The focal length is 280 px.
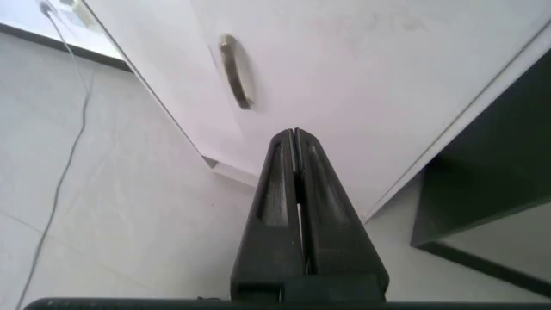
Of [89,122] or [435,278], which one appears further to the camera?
[89,122]

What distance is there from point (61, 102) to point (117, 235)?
72.6cm

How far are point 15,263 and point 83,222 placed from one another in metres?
0.272

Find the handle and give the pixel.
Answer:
(234, 71)

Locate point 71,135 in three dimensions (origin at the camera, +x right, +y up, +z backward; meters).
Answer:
(-0.868, 0.077, -1.207)

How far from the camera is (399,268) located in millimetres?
831

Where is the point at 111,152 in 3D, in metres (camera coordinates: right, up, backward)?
(-0.655, 0.003, -1.138)

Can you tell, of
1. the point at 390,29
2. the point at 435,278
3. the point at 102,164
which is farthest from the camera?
the point at 102,164

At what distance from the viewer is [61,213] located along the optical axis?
1.075m

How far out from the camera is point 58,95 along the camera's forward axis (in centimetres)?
130.4

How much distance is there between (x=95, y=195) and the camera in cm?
108.0

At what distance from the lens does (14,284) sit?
0.991 metres

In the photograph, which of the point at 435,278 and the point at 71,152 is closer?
the point at 435,278

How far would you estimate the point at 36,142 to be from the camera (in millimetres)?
1226

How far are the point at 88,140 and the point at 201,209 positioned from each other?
2.006ft

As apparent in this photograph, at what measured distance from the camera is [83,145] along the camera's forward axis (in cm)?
117.4

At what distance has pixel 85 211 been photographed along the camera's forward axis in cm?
106.4

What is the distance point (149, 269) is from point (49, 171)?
63.3 centimetres
